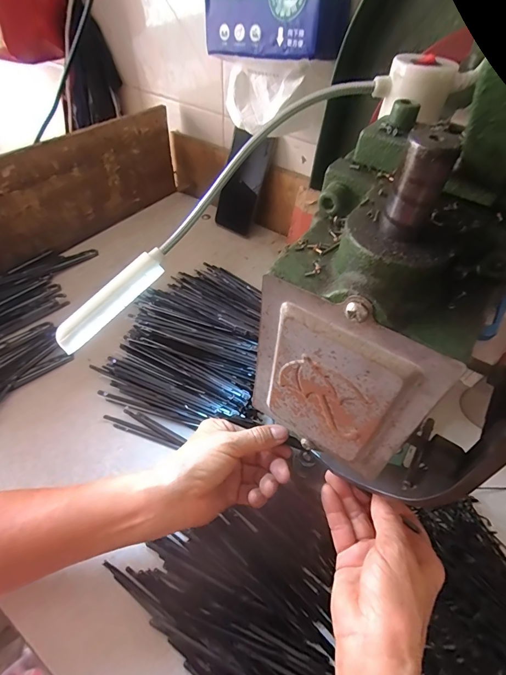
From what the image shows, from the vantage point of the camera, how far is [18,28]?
54.4 cm

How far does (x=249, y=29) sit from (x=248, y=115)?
0.287ft

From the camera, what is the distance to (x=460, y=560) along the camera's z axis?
12.11 inches

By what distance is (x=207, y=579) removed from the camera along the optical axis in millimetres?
298

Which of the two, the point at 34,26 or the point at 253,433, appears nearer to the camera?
the point at 253,433

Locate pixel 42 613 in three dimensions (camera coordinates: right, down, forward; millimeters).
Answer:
(-165, 216, 281)

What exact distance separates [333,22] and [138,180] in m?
0.39

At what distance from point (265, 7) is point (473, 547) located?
57.9 cm

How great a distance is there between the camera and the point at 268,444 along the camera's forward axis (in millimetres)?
298

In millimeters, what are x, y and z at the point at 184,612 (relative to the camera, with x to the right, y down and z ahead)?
(-54, 216, 283)

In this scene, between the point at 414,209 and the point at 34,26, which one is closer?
the point at 414,209

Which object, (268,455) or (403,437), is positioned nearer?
(403,437)

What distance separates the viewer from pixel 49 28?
0.61 m

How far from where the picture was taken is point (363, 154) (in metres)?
0.18

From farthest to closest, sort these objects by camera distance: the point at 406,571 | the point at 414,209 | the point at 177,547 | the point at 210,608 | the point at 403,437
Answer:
the point at 177,547, the point at 210,608, the point at 406,571, the point at 403,437, the point at 414,209

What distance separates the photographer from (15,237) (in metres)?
0.52

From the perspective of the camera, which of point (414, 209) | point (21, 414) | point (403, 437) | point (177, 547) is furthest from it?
point (21, 414)

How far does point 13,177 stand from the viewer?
477 millimetres

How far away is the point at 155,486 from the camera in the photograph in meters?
0.26

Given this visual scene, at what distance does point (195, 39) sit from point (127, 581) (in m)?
0.78

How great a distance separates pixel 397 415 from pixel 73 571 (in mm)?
302

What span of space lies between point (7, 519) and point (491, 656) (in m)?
0.37

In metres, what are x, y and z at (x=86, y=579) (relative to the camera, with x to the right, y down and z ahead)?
(-0.138, 0.202, 0.300)
